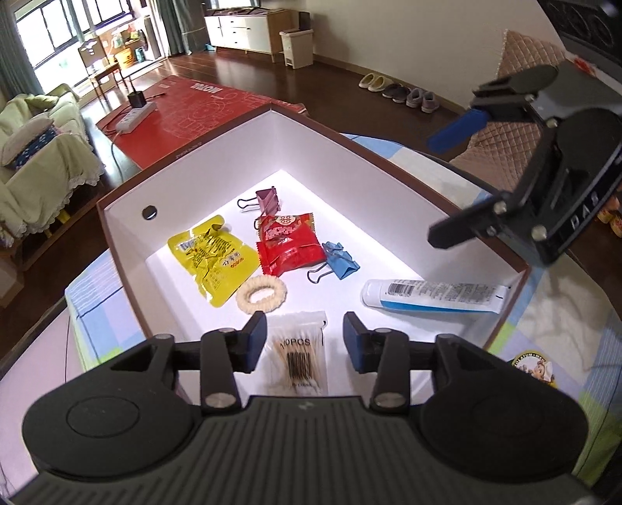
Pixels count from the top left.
Taking the power strip as reference, the blue binder clip at x=340, y=260 appears on the right side in the photo.
Considering only the image's vertical axis, the way the power strip lies from the white tube is up.
With the white tube as the reference, the power strip lies to the left in the picture.
The side of the image the white tube must move toward to reach the pink binder clip at x=266, y=198 is the left.
Horizontal move in the image needed to bring the red snack packet at x=290, y=241 to the red board at x=194, y=113: left.
Sliding the red board at x=194, y=113 over to the pink binder clip at x=266, y=198 would move it in the image in this vertical direction: down.
toward the pink binder clip at x=266, y=198, the camera-relative depth direction for the red board at x=194, y=113: closer
